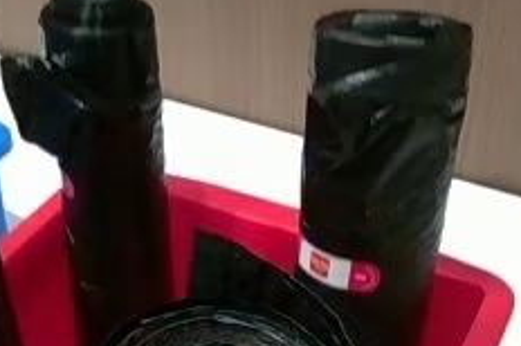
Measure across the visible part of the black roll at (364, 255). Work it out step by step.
Real span ~ 4.2 cm
Endpoints: (302, 250), (434, 262)
Span in pixels = sqrt((434 - 302)**2 + (262 - 250)**2) = 133 px
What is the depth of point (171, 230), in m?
0.36
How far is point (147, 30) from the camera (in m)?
0.29
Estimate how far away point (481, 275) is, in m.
0.31
